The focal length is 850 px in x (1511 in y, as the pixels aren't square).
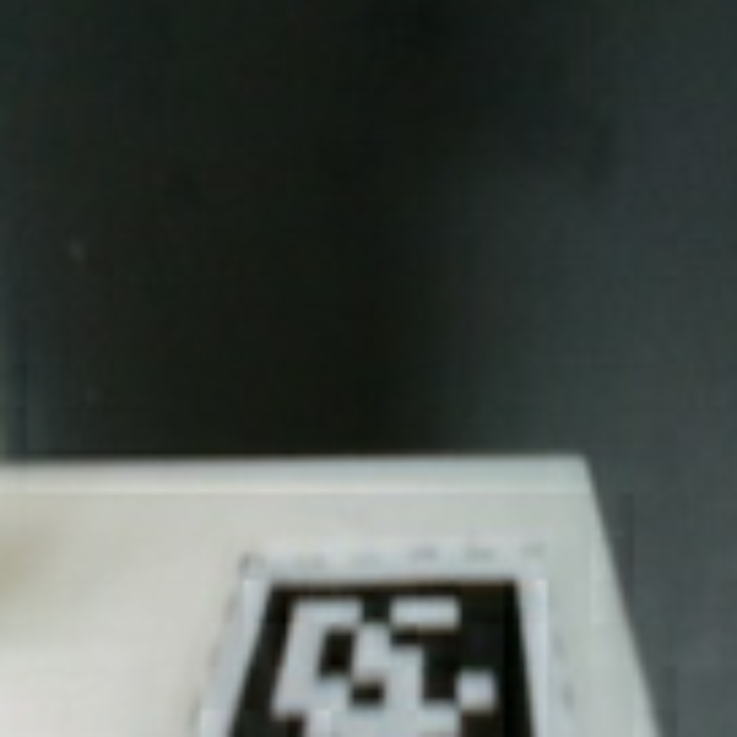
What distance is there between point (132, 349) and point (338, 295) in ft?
0.104

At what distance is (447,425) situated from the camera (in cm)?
13.3

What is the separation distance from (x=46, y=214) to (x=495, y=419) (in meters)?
0.069

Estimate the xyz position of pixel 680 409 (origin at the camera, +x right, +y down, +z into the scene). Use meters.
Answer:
(0.048, 0.003, 0.128)

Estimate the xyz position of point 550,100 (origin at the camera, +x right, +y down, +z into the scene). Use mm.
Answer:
(26, -22, 122)

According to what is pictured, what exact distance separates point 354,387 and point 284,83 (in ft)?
0.090

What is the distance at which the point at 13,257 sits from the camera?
0.442ft

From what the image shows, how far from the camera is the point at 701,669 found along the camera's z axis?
13.6 centimetres

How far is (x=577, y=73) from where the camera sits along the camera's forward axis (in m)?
0.121

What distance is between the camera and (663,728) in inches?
5.47

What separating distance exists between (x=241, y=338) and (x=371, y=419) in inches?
0.82

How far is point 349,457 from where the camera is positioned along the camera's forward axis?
5.33 inches

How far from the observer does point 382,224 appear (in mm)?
128

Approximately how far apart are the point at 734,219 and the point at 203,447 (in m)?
0.083

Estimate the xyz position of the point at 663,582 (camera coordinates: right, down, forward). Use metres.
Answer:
(0.048, 0.020, 0.134)

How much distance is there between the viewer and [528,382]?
0.130 metres

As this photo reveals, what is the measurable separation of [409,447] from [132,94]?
0.161 ft

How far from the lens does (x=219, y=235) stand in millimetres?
131
